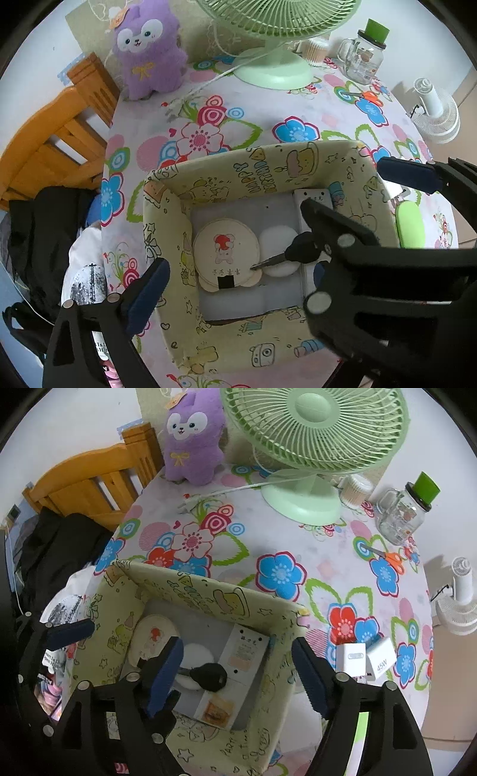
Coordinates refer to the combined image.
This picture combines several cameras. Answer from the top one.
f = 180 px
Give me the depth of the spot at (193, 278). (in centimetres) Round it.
It's about 17 cm away.
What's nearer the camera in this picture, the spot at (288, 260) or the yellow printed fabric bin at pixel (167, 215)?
The yellow printed fabric bin at pixel (167, 215) sits closer.
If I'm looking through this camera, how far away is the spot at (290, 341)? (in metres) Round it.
Somewhere near 0.10 m.
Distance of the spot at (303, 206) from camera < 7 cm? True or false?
false
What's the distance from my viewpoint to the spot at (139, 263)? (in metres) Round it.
Approximately 0.20 m.
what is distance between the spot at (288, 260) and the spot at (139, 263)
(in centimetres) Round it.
My estimate is 18 cm.
